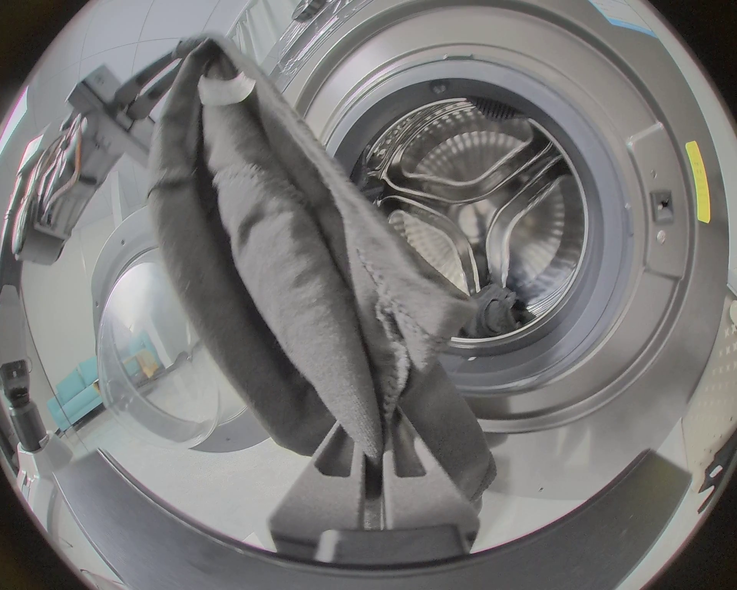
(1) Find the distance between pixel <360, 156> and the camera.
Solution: 214 millimetres
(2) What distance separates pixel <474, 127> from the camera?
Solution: 292 millimetres
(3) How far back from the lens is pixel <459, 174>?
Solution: 353 millimetres
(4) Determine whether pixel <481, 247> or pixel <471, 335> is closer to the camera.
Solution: Pixel <471, 335>
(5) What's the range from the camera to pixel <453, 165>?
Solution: 355 millimetres
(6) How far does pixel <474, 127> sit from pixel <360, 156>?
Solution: 281 millimetres
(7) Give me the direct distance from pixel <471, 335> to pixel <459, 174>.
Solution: 321 millimetres
